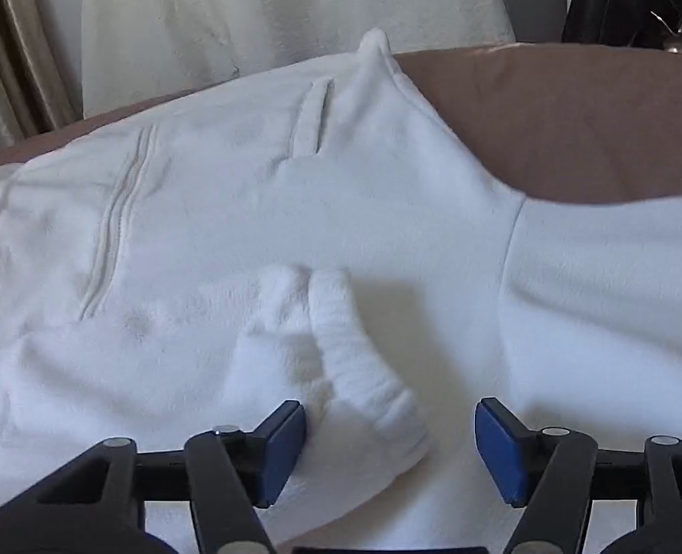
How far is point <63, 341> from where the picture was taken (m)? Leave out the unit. 0.24
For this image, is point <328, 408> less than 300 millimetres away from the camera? Yep
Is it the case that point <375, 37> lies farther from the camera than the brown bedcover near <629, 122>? Yep
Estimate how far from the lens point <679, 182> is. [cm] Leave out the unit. 27
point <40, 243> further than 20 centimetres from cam Yep
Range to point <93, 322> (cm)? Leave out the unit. 25
